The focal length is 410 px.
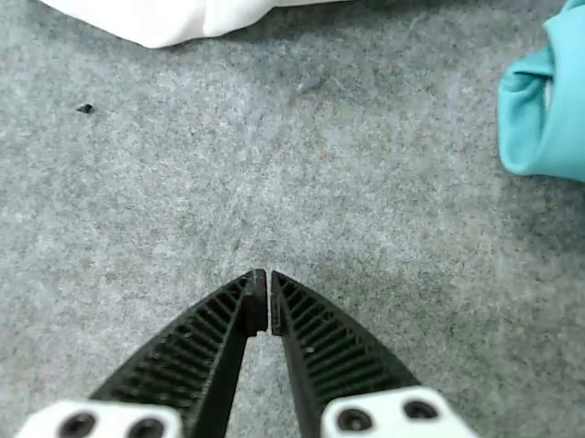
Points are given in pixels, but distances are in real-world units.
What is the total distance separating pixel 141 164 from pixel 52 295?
0.197ft

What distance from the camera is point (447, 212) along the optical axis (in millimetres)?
136

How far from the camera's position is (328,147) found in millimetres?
148

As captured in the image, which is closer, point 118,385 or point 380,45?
point 118,385

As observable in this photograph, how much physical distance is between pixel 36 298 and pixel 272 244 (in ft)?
0.312

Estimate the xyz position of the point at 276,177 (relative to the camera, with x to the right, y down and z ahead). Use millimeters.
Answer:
(-2, -13, 150)

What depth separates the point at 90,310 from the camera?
0.509ft

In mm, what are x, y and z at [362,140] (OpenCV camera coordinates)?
(28, -26, 146)

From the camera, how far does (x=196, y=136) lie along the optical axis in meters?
0.159

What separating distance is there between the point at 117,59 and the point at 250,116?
0.213ft

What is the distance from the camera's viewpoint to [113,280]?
0.155 metres

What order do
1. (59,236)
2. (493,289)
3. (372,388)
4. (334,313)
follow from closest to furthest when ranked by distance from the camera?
(372,388) → (334,313) → (493,289) → (59,236)

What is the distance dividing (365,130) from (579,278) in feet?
0.264

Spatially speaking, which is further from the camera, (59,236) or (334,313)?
(59,236)

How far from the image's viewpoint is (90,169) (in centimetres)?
16.6

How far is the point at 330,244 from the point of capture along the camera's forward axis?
0.142 metres

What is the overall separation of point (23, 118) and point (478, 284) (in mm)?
188

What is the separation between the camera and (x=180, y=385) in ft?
0.267

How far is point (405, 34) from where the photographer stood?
15.0 centimetres

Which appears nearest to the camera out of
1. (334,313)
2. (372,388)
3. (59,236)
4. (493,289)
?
(372,388)

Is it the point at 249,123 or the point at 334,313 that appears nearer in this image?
the point at 334,313

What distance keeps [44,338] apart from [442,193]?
15.3 centimetres

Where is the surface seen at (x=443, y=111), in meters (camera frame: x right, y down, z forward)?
(0.055, -0.035, 0.142)
